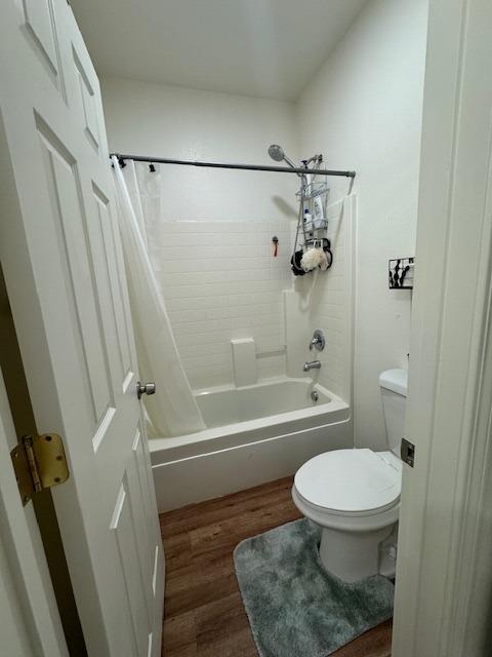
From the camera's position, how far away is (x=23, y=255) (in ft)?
1.13

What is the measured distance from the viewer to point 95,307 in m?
0.63

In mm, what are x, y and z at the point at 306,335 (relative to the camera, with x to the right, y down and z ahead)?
(528, 58, 2336)

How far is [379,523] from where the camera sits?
1.02m

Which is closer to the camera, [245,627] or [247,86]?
[245,627]

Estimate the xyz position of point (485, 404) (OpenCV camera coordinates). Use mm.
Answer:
(421, 134, 475)

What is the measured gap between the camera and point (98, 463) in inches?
21.0

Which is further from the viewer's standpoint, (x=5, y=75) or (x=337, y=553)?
(x=337, y=553)

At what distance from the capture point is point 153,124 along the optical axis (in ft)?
6.21

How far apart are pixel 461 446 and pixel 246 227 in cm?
201

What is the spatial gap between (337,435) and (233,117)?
95.2 inches

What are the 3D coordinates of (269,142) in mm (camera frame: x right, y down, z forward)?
(181, -1462, 2121)

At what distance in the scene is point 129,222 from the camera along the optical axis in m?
1.47

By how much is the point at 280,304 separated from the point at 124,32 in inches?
75.4

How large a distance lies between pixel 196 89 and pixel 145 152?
22.9 inches

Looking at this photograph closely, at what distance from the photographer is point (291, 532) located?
138cm

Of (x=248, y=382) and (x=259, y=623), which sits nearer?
(x=259, y=623)

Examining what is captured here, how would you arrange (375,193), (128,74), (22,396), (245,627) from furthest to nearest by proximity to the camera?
(128,74) → (375,193) → (245,627) → (22,396)

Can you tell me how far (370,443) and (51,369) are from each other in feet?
6.09

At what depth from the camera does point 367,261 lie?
1588 millimetres

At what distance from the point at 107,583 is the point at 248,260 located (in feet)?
6.65

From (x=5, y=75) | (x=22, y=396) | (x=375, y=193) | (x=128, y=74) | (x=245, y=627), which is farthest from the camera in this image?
(x=128, y=74)

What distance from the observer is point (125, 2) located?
1.31m
